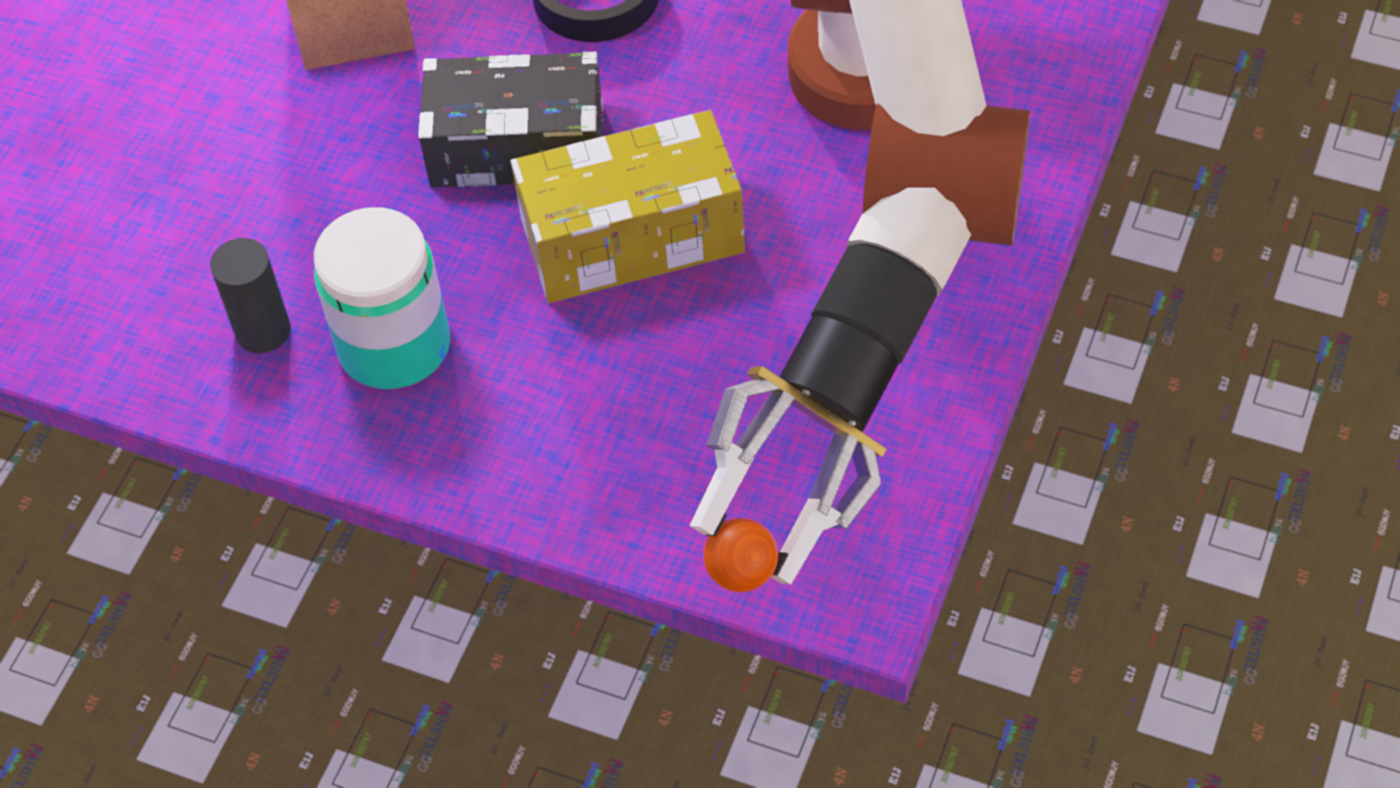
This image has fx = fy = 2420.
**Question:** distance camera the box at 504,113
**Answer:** 5.4 feet

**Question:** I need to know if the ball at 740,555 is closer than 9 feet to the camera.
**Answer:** yes

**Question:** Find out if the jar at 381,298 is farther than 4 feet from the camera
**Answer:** yes

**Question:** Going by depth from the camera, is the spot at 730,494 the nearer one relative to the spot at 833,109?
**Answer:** yes

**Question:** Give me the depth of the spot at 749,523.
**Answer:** 4.5 feet

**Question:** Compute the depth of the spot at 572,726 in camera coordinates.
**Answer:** 7.7 feet

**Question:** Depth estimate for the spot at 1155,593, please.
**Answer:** 7.9 feet

